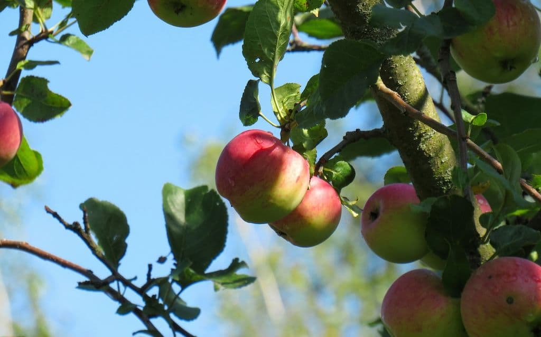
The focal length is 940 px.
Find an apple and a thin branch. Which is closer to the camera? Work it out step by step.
Apple: pixel (262, 176), depth ≈ 63.5 cm
Thin branch: pixel (347, 141), depth ≈ 70.1 cm
Depths: 63.5 < 70.1
Closer: apple
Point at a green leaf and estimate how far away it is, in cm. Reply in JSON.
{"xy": [194, 224], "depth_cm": 78.1}
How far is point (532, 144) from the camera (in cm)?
72.1
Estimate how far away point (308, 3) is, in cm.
66.7
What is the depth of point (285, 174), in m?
0.631
